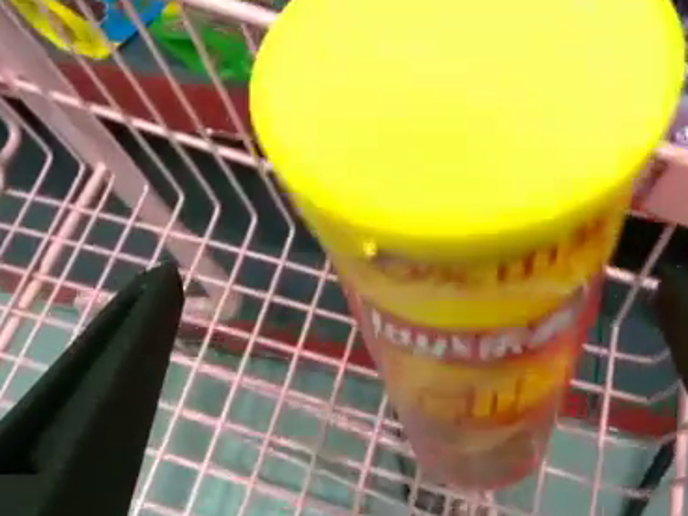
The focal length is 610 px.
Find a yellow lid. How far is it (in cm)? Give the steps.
Position in the image: (466, 88)
Endpoints: (251, 113), (672, 113)
Apparent size = 672 − 251 = 421 px
True size ≈ 7.1 cm
Depth = focal length × true size ÷ apparent size = 610 × 7.1 ÷ 421 = 10.3 cm
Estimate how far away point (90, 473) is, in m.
0.088
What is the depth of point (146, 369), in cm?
11.2
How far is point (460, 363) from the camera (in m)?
0.137
